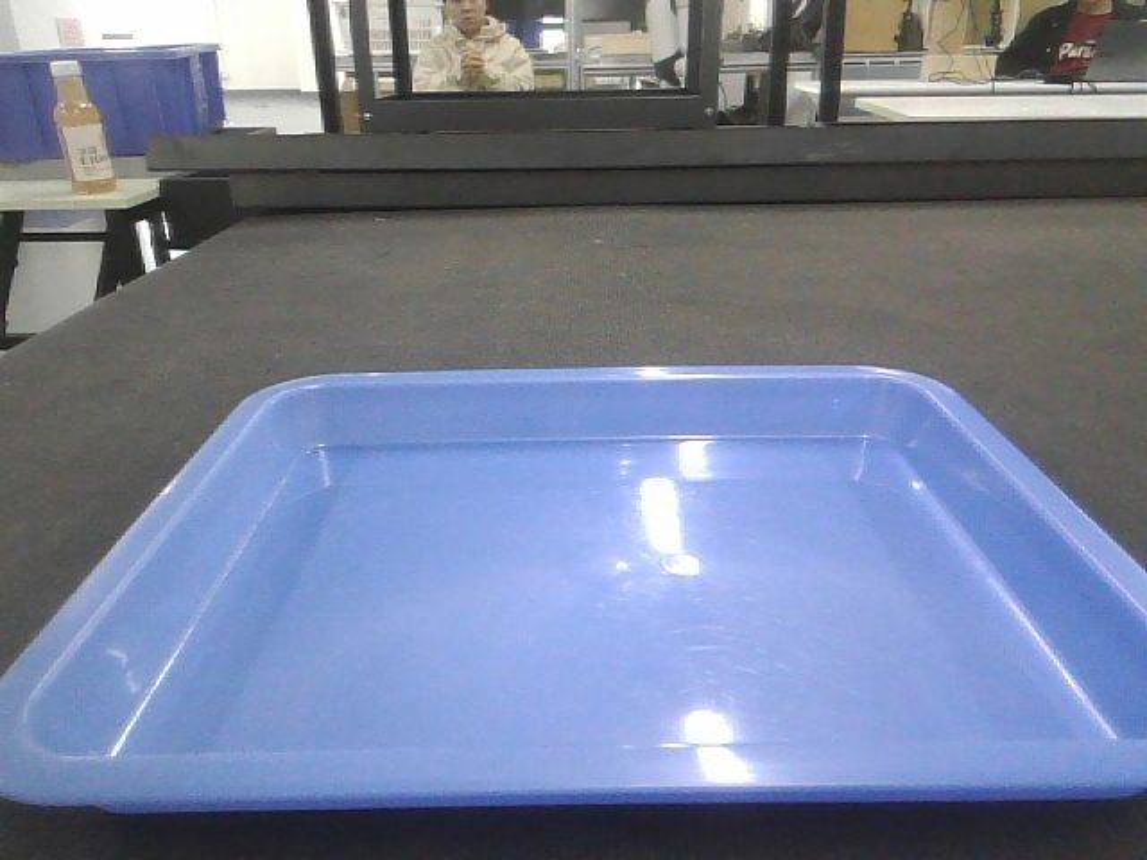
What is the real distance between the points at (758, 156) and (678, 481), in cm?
66.7
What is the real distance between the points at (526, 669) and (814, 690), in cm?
9.0
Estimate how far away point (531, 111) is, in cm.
173.3
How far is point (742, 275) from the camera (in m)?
0.719
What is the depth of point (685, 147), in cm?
95.9
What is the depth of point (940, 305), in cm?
63.8
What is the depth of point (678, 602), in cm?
31.0
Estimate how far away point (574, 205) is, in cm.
98.8
